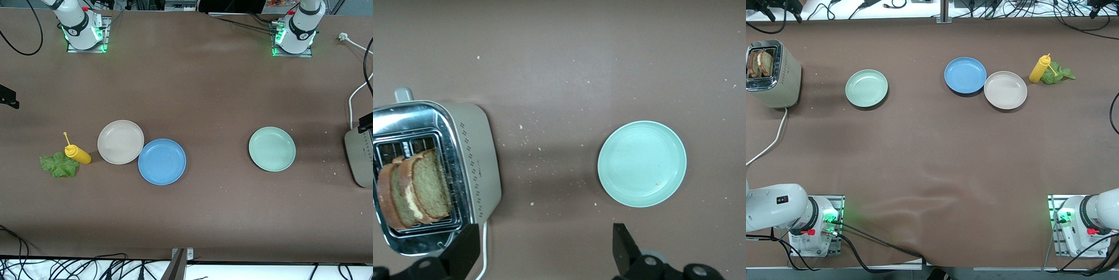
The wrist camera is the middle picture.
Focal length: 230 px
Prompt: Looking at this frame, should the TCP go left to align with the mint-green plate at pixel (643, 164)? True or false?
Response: false

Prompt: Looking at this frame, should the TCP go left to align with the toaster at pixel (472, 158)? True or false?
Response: true

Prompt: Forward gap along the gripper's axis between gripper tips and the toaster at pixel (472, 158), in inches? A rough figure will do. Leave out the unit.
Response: 9

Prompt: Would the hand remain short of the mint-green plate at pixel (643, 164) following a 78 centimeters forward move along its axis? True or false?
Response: false

